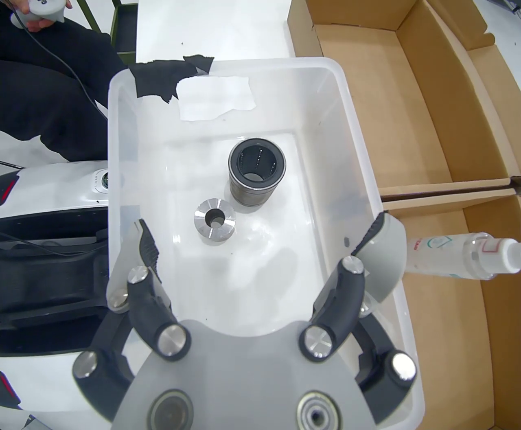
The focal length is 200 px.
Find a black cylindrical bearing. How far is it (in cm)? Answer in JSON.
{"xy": [257, 170], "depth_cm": 23.0}
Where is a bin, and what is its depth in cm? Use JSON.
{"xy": [227, 64], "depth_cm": 15.7}
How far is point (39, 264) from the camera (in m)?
0.441
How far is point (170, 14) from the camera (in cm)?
29.1
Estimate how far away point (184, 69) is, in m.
0.154
